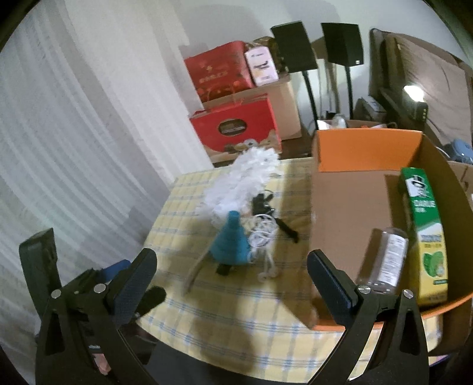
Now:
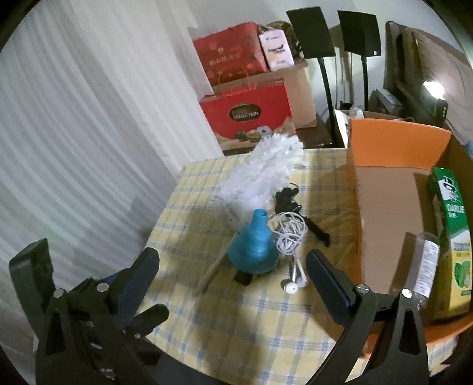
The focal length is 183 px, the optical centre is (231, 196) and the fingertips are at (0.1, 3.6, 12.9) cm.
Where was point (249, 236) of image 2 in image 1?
[227, 235]
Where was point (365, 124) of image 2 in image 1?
[331, 135]
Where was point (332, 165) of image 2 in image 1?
[304, 172]
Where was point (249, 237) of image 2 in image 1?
[227, 236]
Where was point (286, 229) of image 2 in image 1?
[258, 228]
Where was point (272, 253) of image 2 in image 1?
[245, 247]
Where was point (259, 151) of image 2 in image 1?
[238, 163]
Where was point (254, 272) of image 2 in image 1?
[232, 265]
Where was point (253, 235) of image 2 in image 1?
[230, 234]
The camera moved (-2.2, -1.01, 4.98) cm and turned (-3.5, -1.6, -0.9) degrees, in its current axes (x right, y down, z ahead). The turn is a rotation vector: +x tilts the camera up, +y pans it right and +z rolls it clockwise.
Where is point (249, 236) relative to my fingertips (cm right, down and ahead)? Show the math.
In image 1: (227, 235)
Lens distortion: too large to triangulate
Estimated depth ~ 20.5 cm
Right of the camera = (x - centre x) * depth / focal length = (249 - 231) * 20.5 / 183 = 2.0 cm
Down from the camera = (y - centre y) * depth / focal length = (236 - 196) * 20.5 / 183 = 4.5 cm
Offset = (right, down, depth) - fingertips = (2.0, 4.5, 20.5) - (0.1, 3.6, 12.9) = (1.9, 0.9, 7.6) cm
Between the fingers? no
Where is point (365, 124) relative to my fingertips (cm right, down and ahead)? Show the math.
In image 1: (331, 135)
Lens distortion: too large to triangulate
Estimated depth ~ 20.8 cm
Right of the camera ~ 20.5 cm
Down from the camera ~ -11.0 cm
Offset = (right, down, depth) - fingertips = (20.5, -11.0, 20.8) - (0.1, 3.6, 12.9) = (20.4, -14.6, 7.9) cm
Between the fingers? no
